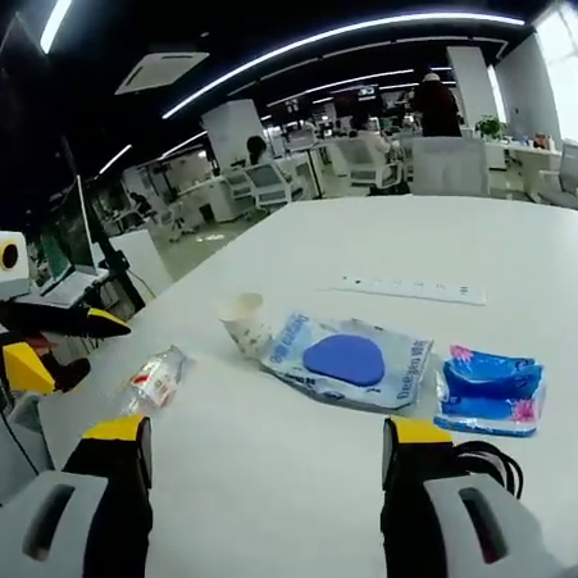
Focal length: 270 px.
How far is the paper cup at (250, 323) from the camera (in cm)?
38.8
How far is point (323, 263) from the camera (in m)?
0.575
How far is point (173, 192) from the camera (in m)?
5.142
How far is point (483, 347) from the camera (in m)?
0.257
